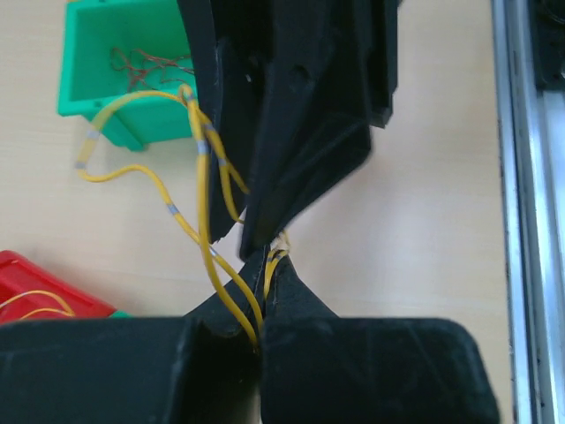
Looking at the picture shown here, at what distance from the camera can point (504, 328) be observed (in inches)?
11.44

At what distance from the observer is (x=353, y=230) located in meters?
0.32

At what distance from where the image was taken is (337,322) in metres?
0.03

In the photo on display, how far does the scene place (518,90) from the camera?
36.8 cm

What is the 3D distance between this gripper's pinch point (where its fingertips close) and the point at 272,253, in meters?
0.01

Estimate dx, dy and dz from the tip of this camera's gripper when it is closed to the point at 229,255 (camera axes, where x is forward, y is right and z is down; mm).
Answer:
(171, -45, 20)

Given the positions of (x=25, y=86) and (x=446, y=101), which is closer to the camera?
(x=446, y=101)

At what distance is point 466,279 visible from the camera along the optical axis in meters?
0.30

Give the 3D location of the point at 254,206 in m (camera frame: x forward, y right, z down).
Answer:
(0.140, -0.012, -0.004)

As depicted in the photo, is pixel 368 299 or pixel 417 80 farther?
pixel 417 80

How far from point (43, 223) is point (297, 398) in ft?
1.28

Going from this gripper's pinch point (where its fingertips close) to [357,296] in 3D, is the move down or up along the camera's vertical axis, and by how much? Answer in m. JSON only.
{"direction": "down", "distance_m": 0.054}

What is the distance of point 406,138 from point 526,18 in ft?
0.68

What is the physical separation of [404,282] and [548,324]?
0.403ft

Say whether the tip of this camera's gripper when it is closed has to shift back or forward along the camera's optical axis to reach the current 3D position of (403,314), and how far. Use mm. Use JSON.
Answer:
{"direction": "forward", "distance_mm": 149}

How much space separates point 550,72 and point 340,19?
0.36 m

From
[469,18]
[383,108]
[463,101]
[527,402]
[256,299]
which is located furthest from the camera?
[469,18]

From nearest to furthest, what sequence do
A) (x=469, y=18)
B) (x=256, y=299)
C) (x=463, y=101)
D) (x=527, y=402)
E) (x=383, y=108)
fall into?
1. (x=256, y=299)
2. (x=383, y=108)
3. (x=527, y=402)
4. (x=463, y=101)
5. (x=469, y=18)

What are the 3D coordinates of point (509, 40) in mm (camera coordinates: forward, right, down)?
(388, 256, -201)

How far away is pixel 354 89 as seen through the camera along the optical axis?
0.14m

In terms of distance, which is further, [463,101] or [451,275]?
[463,101]

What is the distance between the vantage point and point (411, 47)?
376mm

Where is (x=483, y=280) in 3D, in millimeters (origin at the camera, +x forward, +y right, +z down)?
(303, 175, 56)

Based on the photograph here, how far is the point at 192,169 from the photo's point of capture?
1.136 feet

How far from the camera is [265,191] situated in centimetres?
13.8

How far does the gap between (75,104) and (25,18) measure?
0.24 meters

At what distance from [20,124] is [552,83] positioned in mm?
560
